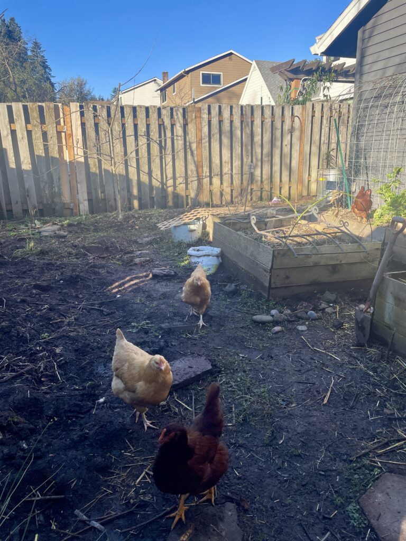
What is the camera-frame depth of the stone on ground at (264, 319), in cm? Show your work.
Opposite edges: (252, 319), (273, 319)
Real size across the view: about 25.1 cm
Size in pixels = 273 - 252 = 21 px
Focal length: about 340 px
Distance from the camera = focal length * real size / size in pixels = 340 * 25.1 / 21 = 406.4 cm
